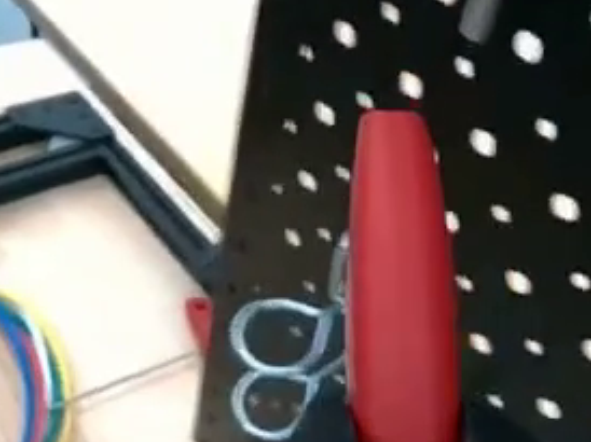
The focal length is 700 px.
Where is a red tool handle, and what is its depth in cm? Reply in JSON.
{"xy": [400, 285], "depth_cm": 9.8}
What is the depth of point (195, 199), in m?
0.577
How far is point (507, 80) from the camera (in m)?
0.154
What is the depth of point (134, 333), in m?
0.458
